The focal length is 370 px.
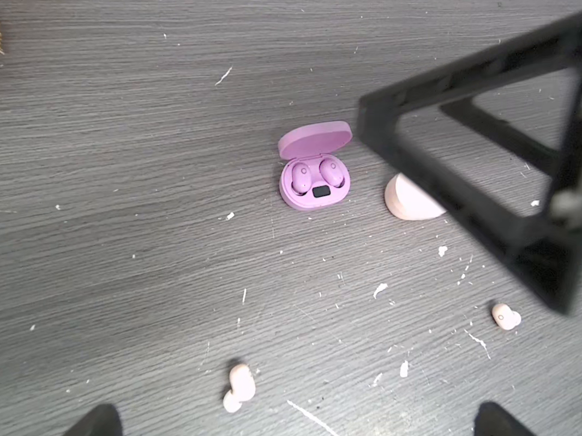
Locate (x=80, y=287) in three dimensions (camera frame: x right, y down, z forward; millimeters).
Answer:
(-138, 42, 241)

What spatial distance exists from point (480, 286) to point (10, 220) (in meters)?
0.373

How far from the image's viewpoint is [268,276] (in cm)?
27.9

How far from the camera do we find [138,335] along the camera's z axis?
24.3 centimetres

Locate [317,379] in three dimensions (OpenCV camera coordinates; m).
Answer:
(0.020, 0.111, 0.269)

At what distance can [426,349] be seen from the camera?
300 mm

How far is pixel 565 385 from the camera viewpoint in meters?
0.331

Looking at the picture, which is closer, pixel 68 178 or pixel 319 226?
pixel 68 178

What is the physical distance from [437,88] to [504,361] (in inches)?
11.83

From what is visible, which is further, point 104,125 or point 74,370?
point 104,125

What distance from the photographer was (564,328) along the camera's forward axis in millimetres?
350

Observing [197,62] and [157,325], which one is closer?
[157,325]

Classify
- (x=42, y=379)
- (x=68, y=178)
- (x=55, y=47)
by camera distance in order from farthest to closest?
(x=55, y=47) → (x=68, y=178) → (x=42, y=379)

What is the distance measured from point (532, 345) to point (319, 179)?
0.244m

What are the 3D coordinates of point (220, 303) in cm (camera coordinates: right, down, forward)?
(-5.0, 5.7, 26.3)

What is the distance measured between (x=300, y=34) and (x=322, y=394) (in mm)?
301

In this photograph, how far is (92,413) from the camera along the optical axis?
88mm

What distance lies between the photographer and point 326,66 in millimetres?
353

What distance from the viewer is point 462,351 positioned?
1.016 feet

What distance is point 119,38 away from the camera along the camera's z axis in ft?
0.974

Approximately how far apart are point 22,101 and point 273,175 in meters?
0.188

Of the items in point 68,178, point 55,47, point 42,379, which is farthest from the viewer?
point 55,47

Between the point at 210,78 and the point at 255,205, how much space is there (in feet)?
0.365
